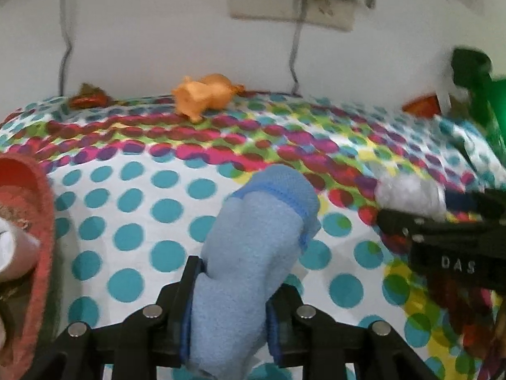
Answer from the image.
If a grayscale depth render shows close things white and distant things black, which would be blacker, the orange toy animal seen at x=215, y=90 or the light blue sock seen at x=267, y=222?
the orange toy animal

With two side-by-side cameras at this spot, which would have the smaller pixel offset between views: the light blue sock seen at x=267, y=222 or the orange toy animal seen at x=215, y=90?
the orange toy animal

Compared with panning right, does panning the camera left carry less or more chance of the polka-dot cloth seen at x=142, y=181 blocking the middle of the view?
more

